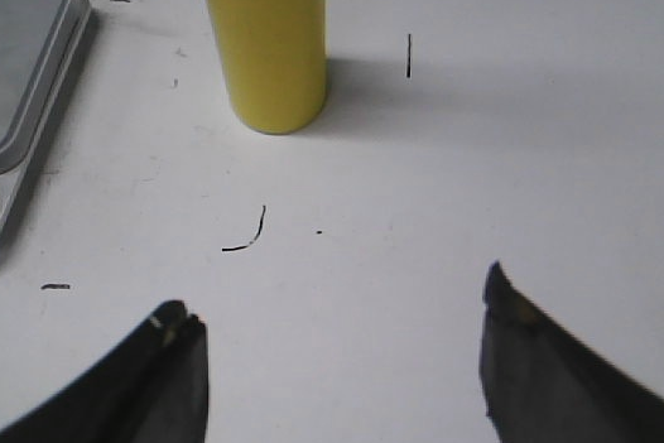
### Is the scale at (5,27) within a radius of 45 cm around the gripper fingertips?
Yes.

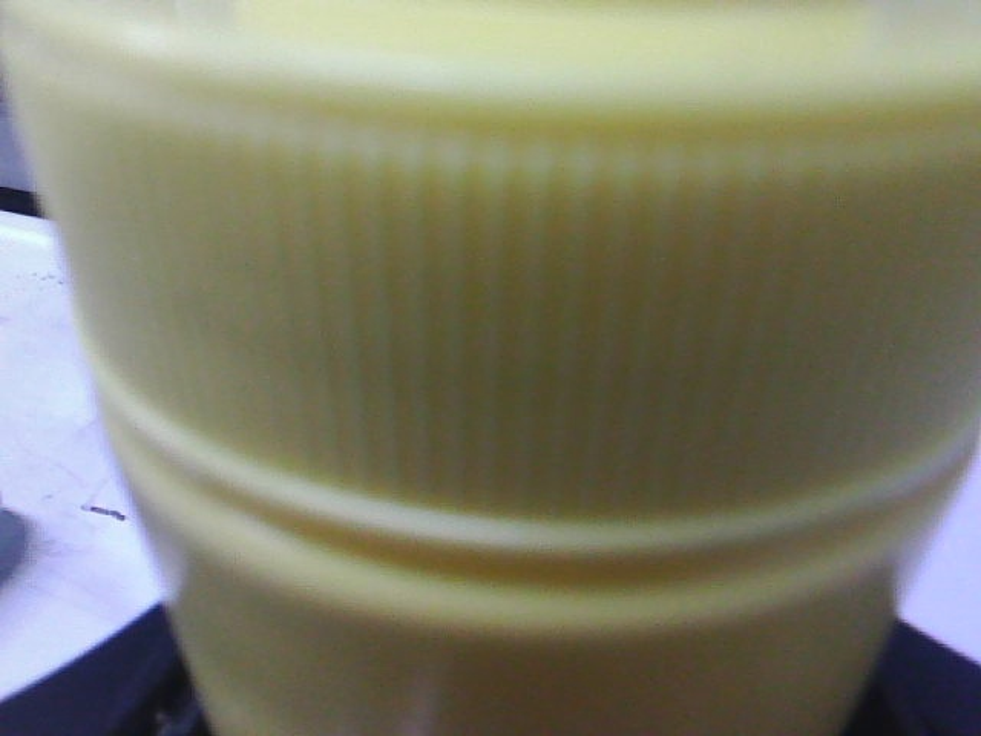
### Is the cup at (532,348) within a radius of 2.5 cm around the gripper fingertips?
No.

